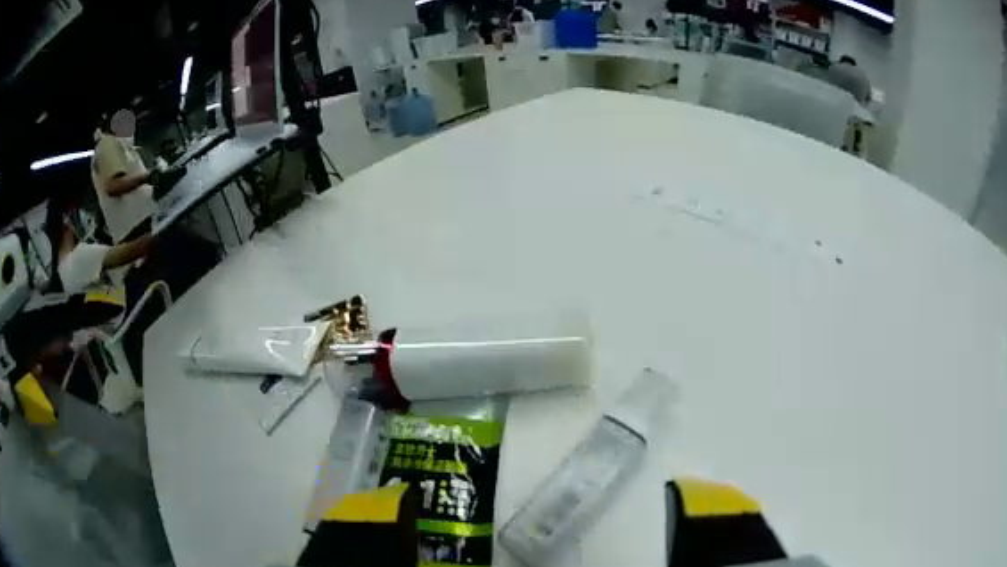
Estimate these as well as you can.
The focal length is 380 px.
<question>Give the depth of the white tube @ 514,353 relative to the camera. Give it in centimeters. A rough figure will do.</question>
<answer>21 centimeters</answer>
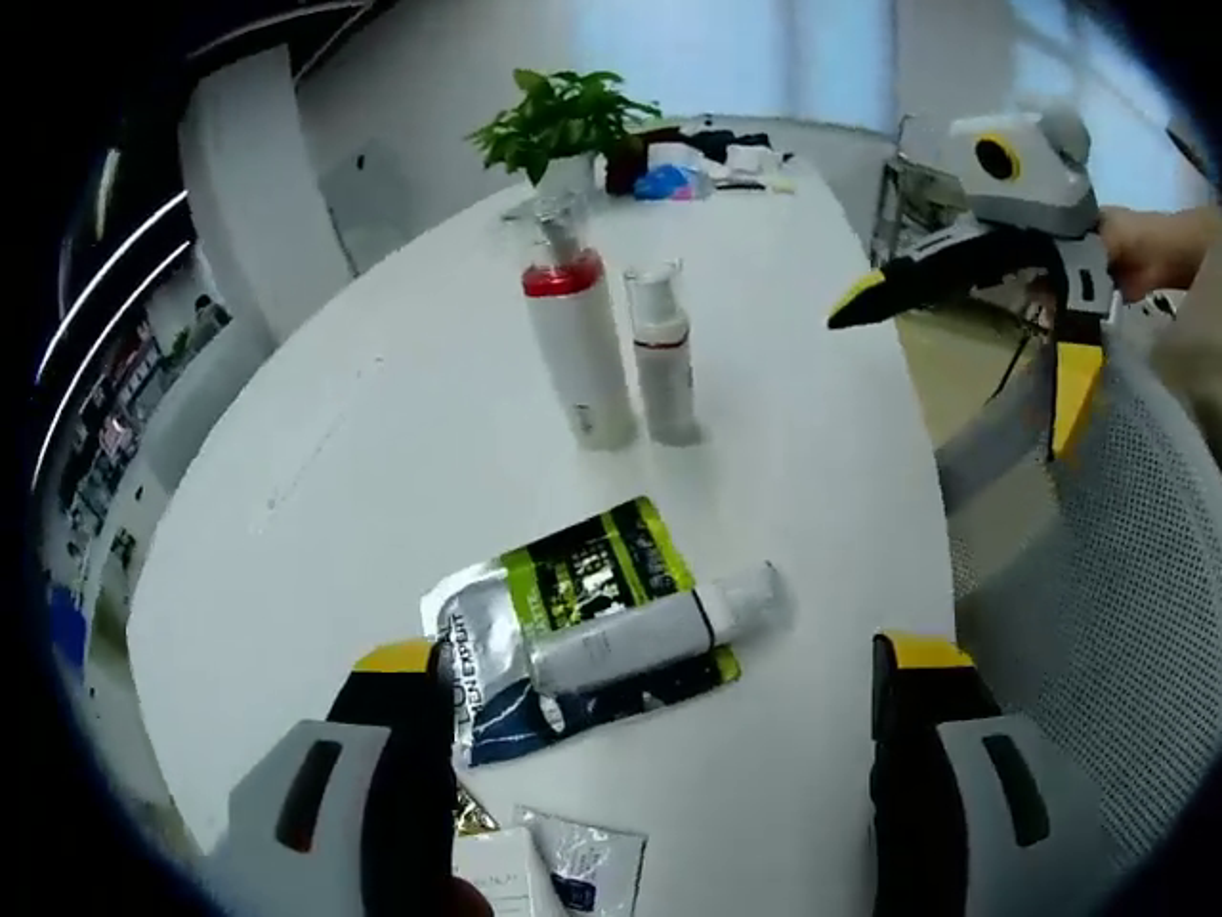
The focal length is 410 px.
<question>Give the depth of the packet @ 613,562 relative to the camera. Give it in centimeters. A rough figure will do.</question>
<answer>22 centimeters</answer>
